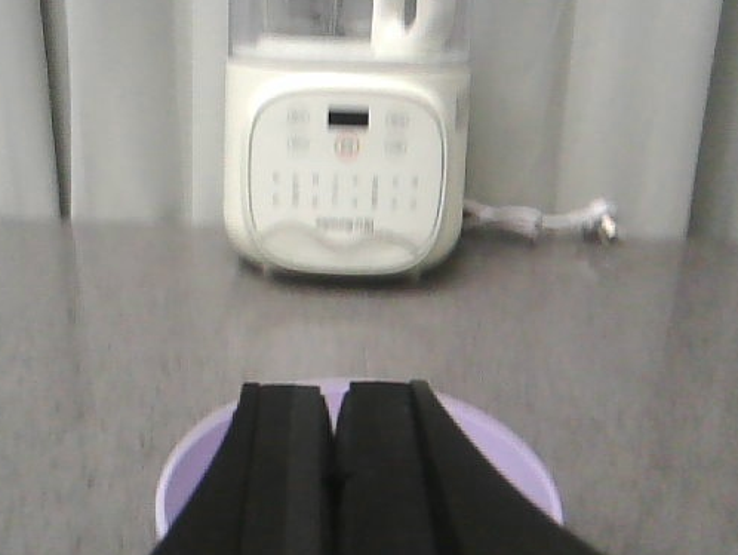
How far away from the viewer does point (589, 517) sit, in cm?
I'd say 33.9 centimeters.
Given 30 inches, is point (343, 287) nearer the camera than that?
yes
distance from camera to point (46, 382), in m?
Its depth is about 0.429 meters.
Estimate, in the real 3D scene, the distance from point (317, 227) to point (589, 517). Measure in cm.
Approximately 29.4 centimeters.
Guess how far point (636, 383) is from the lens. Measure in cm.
46.1 centimeters.
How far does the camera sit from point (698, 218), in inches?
30.6 inches or so.
